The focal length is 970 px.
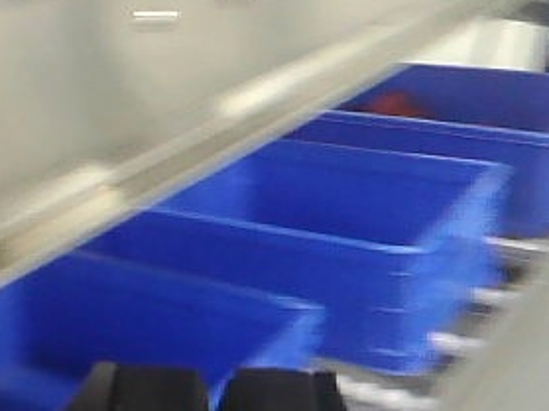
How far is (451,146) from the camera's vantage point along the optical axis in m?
1.49

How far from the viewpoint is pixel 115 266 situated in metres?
1.06

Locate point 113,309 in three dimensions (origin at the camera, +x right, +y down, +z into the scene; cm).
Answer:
(-18.2, 11.8, 108.7)

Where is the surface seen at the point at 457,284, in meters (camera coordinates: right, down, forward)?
(0.225, 0.098, 1.229)

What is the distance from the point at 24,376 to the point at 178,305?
0.24 meters

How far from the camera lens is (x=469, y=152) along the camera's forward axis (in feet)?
4.83

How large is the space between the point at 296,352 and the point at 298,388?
82.5 centimetres

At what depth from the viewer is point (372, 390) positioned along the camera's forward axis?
1.10 metres

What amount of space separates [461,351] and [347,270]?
6.80 inches

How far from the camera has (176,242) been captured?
122.2 centimetres

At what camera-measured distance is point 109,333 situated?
110.1cm

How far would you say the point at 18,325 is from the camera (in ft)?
3.78

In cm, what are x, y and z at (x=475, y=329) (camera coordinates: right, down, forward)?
(24.5, 15.3, 121.8)

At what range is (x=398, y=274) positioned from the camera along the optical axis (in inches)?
42.76

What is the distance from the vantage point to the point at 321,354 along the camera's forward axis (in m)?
1.17

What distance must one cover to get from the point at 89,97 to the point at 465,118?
4.994ft

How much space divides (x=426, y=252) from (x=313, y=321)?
0.635 feet
